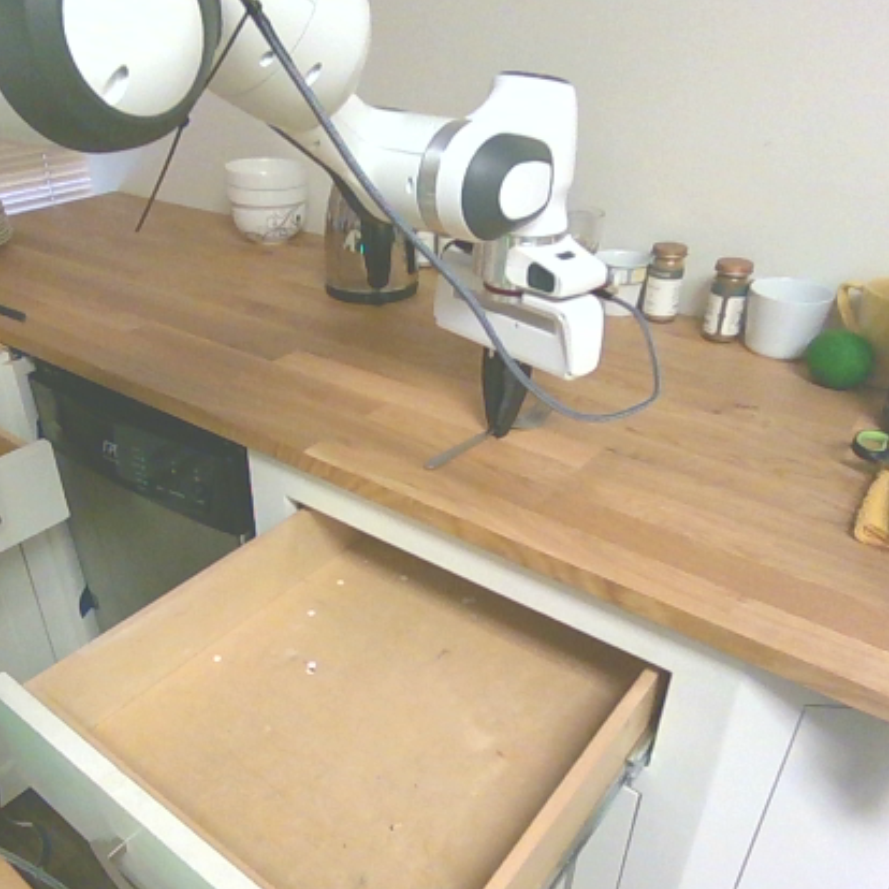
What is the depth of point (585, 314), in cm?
75.4
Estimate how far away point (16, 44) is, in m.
0.33
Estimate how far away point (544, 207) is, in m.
0.71
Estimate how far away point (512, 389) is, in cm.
85.4
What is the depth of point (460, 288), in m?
0.86
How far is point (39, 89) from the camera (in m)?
0.34
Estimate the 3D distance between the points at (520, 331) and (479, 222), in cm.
15.8
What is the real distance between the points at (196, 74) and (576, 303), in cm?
46.0
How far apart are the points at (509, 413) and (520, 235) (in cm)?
19.0
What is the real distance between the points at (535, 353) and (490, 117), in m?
0.22
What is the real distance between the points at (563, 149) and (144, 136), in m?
0.46
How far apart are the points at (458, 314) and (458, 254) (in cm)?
6.1
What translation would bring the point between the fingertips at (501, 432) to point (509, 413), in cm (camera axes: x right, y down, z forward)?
0.4, -1.8, -2.8
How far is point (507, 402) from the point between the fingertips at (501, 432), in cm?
4.7
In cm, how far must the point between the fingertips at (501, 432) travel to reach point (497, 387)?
5.6
